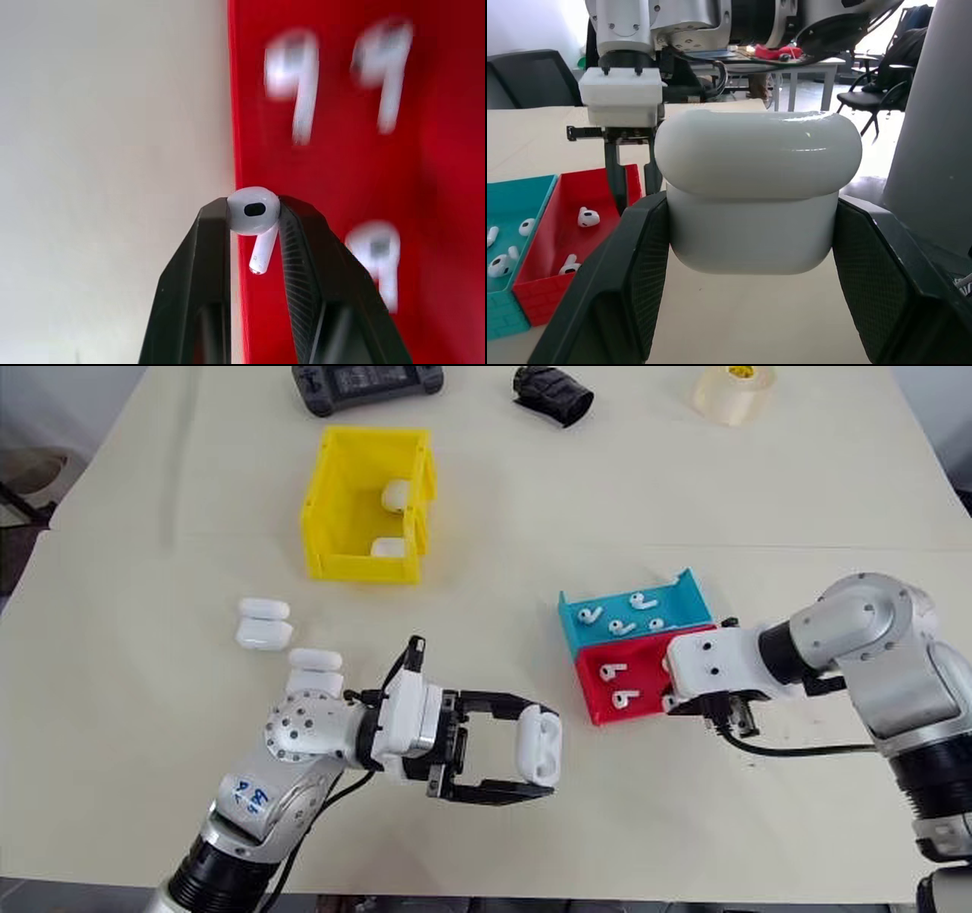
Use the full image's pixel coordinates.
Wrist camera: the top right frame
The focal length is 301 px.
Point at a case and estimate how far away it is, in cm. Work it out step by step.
Position in the image: (756, 200)
Opposite edges: (667, 190), (838, 195)
Size in the image = √((838 - 667)² + (195 - 190)²) = 171 px
Real size ≈ 4.9 cm
Distance from the camera = focal length · real size / size in the image = 301 · 4.9 / 171 = 8.6 cm
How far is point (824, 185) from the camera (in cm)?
7.5
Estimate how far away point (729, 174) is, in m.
0.073
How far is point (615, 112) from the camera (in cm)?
20.6
